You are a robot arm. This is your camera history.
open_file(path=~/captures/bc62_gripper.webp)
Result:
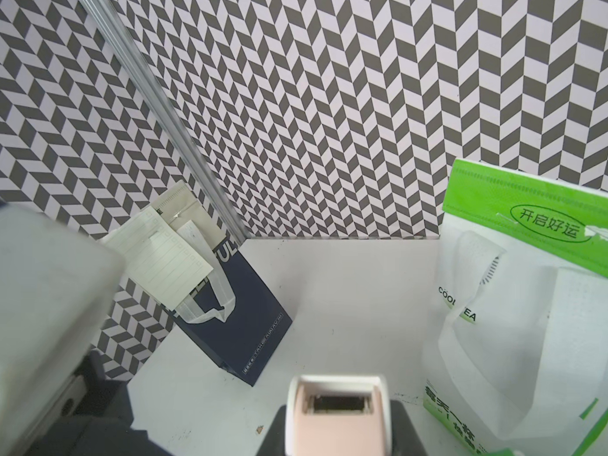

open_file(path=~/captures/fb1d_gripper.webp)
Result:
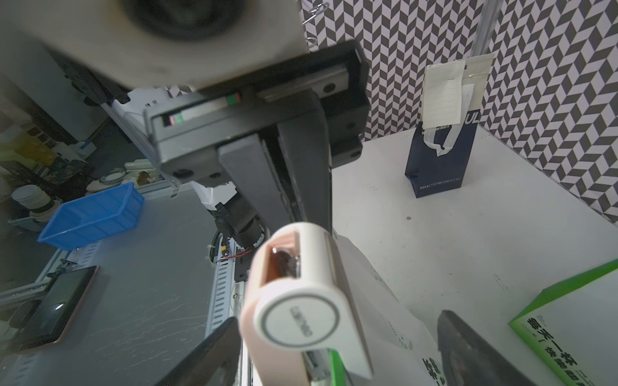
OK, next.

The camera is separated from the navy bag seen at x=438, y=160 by 0.486 metres.
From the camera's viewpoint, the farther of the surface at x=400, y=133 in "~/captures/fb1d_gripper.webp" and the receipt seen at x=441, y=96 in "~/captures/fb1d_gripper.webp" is the surface at x=400, y=133 in "~/captures/fb1d_gripper.webp".
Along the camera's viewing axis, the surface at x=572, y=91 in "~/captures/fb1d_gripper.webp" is 0.458 metres out.
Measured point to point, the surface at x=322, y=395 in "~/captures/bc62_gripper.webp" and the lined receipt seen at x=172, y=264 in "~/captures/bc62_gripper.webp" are 0.308 metres apart.
